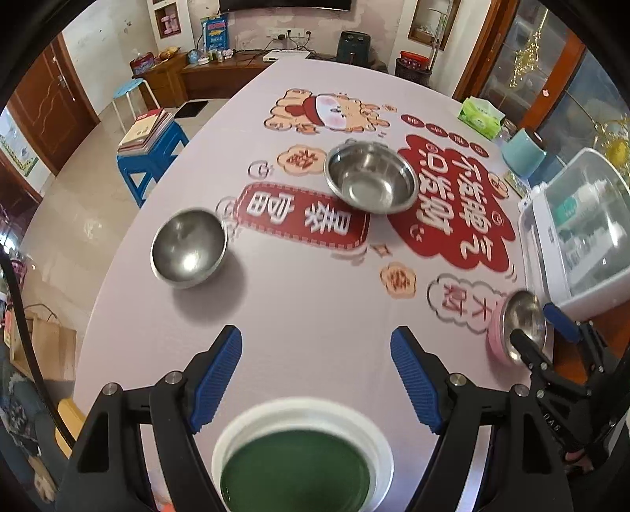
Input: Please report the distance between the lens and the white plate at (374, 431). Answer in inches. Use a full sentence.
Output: The distance between the lens and the white plate at (374, 431) is 9.3 inches.
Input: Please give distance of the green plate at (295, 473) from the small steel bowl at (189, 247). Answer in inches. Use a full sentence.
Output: From the green plate at (295, 473) to the small steel bowl at (189, 247) it is 12.4 inches.
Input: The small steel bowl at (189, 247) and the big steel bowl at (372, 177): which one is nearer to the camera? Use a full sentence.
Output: Looking at the small steel bowl at (189, 247) and the big steel bowl at (372, 177), the camera sits closer to the small steel bowl.
